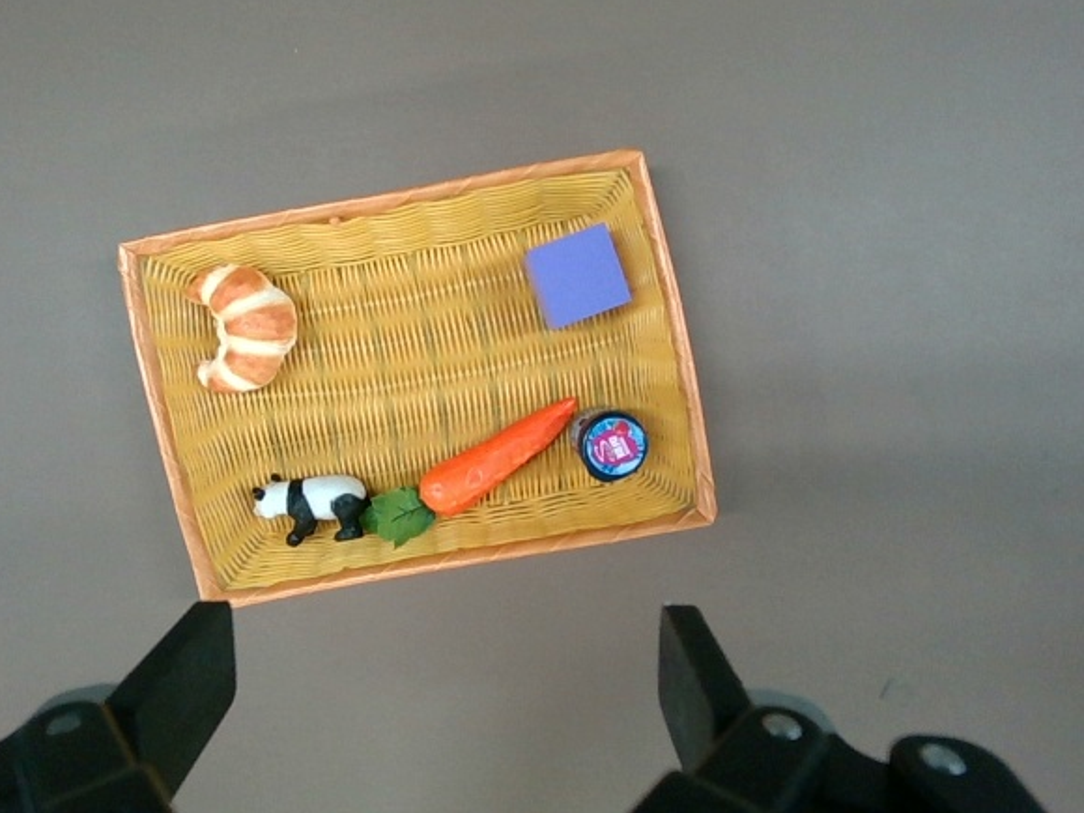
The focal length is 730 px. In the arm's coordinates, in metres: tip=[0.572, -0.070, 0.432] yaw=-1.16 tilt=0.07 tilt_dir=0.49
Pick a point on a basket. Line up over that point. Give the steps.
Basket: at (425, 348)
Where the gripper would land: (483, 444)
Offset right in the image ≈ -0.045 m
Offset up in the image ≈ 0.076 m
Image right, in the arm's axes = (cos(yaw), sin(yaw)) = (cos(-1.16), sin(-1.16)) = (0.399, -0.917)
Image up, in the arm's axes = (-sin(yaw), cos(yaw)) = (0.917, 0.399)
Move = offset right × image right + offset up × image up = -0.045 × (0.399, -0.917) + 0.076 × (0.917, 0.399) = (0.052, 0.072) m
New position = tip + move = (0.572, -0.070) + (0.052, 0.072) = (0.624, 0.002) m
Length of the move = √(0.052² + 0.072²) = 0.089 m
Lined up before moving (within 0.02 m)? 0.089 ≥ 0.02, so no
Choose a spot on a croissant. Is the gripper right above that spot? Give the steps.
Croissant: at (255, 314)
Where the gripper would land: (483, 444)
Offset right in the image ≈ -0.167 m
Offset up in the image ≈ 0.104 m
Image right, in the arm's axes = (cos(yaw), sin(yaw)) = (cos(-1.16), sin(-1.16)) = (0.399, -0.917)
Image up, in the arm's axes = (-sin(yaw), cos(yaw)) = (0.917, 0.399)
Move = offset right × image right + offset up × image up = -0.167 × (0.399, -0.917) + 0.104 × (0.917, 0.399) = (0.029, 0.195) m
New position = tip + move = (0.572, -0.070) + (0.029, 0.195) = (0.601, 0.125) m
Length of the move = √(0.029² + 0.195²) = 0.197 m
Lined up (within 0.02 m)? 0.197 ≥ 0.02, so no
